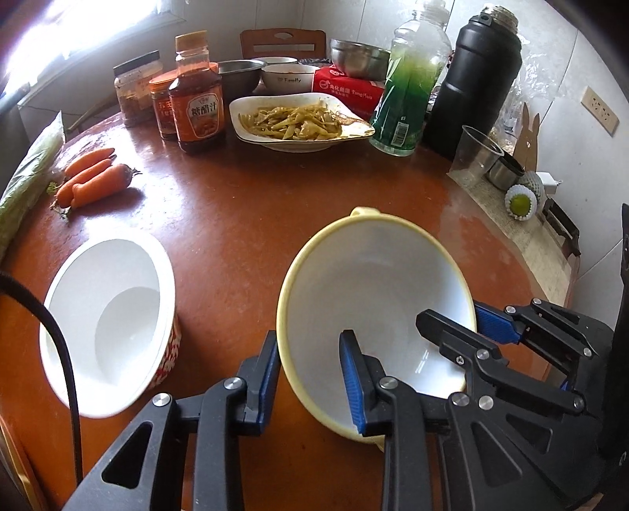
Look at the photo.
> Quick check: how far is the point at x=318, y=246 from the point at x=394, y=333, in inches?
2.9 inches
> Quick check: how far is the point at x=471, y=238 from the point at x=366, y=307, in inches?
6.8 inches
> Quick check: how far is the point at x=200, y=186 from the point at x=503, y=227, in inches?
14.5 inches
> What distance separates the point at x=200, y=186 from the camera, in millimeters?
210 millimeters
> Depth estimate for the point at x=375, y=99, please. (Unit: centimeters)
27.5 centimeters
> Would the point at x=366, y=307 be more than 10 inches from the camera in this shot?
no
